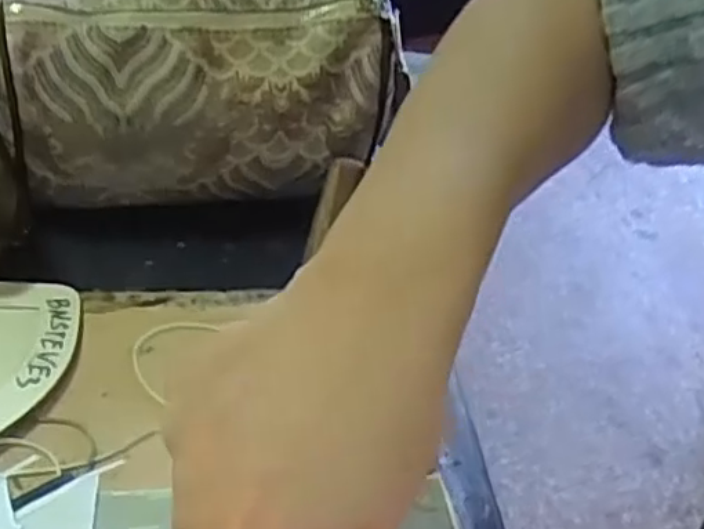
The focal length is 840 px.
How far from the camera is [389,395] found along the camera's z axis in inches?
9.30

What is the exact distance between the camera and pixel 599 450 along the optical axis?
1426mm

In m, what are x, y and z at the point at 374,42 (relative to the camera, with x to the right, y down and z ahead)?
(0.010, -0.125, 0.495)

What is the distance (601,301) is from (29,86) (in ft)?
4.92

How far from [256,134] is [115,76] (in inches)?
3.41

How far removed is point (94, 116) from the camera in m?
0.47

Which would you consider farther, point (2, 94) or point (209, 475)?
point (2, 94)

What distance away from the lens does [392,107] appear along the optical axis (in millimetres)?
524

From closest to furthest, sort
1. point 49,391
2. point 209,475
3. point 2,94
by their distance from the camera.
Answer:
point 209,475 → point 49,391 → point 2,94

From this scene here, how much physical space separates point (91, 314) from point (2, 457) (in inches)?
3.93

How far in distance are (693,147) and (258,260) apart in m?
0.27

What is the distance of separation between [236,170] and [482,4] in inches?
7.66

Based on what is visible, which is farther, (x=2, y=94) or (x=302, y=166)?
(x=302, y=166)

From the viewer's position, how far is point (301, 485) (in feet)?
0.73

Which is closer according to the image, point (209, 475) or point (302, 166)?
point (209, 475)

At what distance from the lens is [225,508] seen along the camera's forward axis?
0.21m

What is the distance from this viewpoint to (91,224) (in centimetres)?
52.3

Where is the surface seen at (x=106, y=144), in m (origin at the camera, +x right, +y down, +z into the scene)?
(-0.141, -0.069, 0.476)

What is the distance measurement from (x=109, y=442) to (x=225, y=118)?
0.672ft

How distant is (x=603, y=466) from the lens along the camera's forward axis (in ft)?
4.57

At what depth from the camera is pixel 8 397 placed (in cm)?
36.8

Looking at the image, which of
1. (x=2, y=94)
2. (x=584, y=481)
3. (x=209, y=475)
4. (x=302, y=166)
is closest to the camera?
(x=209, y=475)

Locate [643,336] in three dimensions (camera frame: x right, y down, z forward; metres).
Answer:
(0.581, 0.151, 1.811)
